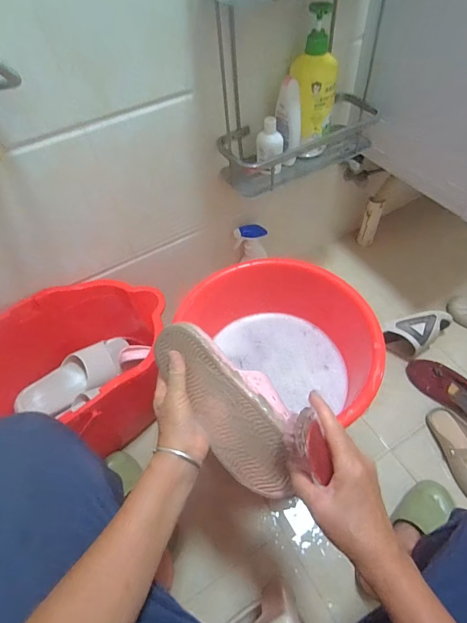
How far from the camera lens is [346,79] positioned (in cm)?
80.2

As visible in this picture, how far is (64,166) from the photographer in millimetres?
612

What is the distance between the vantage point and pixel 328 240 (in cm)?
116.1

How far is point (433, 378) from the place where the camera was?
35.30 inches

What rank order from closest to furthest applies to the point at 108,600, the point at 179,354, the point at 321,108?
the point at 108,600, the point at 179,354, the point at 321,108

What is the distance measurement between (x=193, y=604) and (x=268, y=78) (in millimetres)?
1018

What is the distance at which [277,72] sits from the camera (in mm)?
694

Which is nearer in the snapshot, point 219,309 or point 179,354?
point 179,354

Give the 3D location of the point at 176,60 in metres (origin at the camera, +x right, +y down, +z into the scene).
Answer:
(-0.096, -0.420, 0.595)

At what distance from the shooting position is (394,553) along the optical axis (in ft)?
0.988

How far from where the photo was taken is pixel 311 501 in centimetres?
32.7

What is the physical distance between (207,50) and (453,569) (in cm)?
80.3

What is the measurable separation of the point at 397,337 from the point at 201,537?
2.144 feet

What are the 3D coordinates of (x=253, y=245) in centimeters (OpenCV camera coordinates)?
(5.3, -17.9, 96.1)

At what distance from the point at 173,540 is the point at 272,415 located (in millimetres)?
515

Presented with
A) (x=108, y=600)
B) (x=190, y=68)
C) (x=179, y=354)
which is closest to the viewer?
(x=108, y=600)

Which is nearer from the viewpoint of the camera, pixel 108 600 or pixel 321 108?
pixel 108 600

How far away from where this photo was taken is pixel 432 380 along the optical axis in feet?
2.938

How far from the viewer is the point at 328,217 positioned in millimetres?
1103

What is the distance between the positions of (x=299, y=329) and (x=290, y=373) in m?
0.118

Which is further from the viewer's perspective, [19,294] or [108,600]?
[19,294]

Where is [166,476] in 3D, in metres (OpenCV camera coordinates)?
(-0.070, 0.171, 0.369)

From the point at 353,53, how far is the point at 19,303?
876 millimetres
